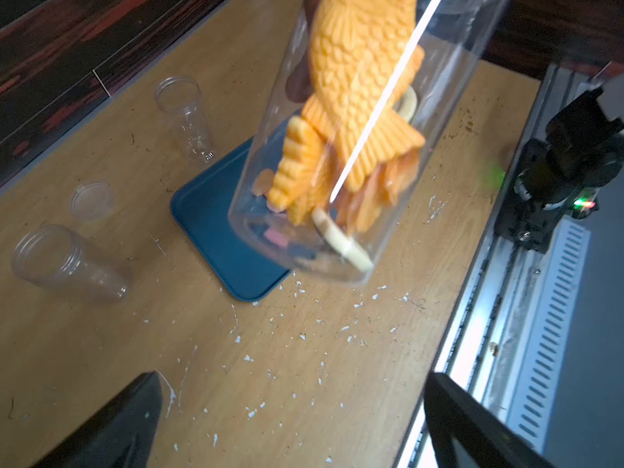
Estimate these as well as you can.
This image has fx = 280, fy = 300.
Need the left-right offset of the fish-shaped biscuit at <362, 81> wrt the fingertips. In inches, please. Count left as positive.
-0.9
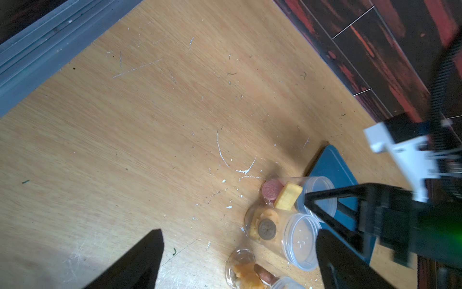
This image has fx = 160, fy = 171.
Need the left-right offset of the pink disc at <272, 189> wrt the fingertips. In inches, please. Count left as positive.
-2.8
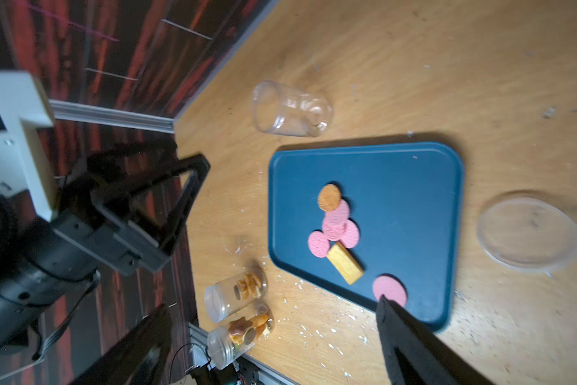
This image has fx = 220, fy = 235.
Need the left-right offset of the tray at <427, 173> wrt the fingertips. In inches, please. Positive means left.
-7.2
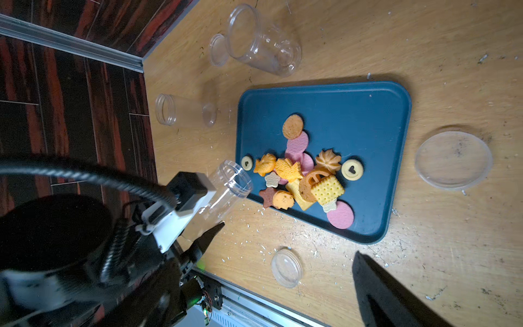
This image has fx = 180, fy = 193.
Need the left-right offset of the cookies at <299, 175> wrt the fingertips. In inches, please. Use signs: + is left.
-2.3
